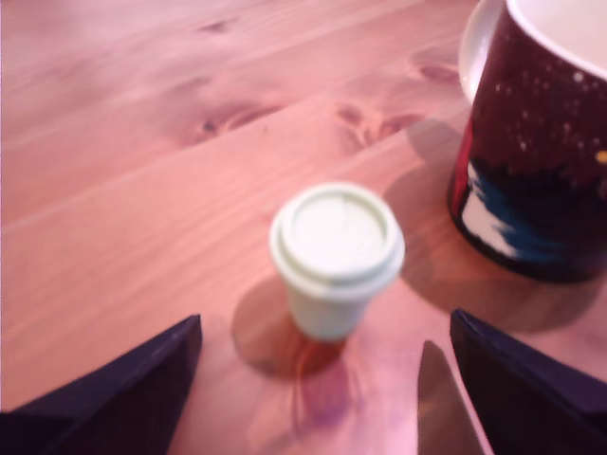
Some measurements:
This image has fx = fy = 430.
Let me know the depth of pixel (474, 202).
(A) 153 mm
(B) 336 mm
(A) 153 mm
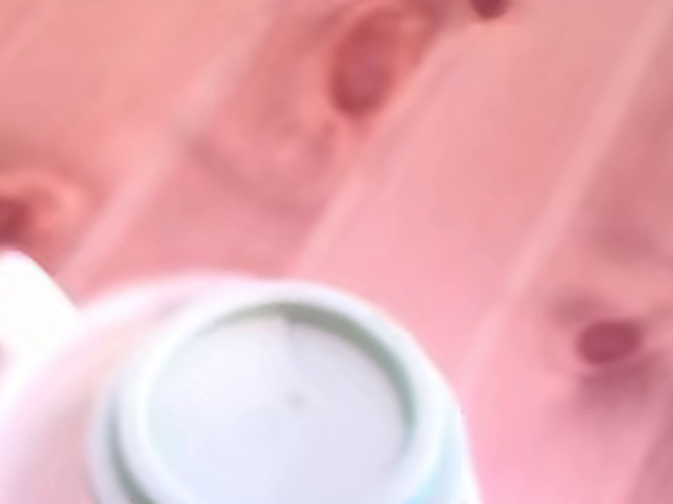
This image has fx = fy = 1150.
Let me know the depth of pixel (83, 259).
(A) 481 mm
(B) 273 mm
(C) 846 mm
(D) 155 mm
(B) 273 mm
